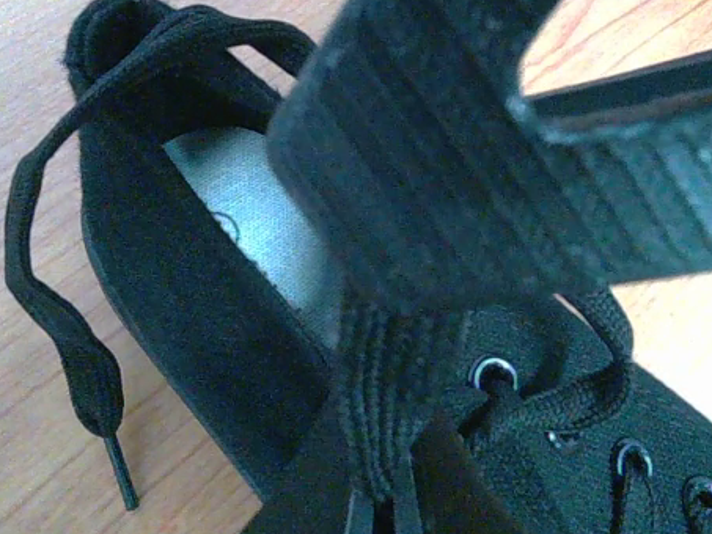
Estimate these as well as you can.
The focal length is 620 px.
If y grows downward from the top of the photo, does the shoe located at (214, 269) have a smaller y than the insole located at (223, 162)?
no
With y growing downward, would a filter keeping objects whose y is smaller than the y of the shoe located at (214, 269) keep the insole located at (223, 162)?
yes
If only the left half of the picture were kept, would the shoe located at (214, 269) be cropped out?
no
If a vertical line through the gripper splits the frame and I delete the piece holding the insole located at (223, 162), is it the right or left piece that gets deleted?
left
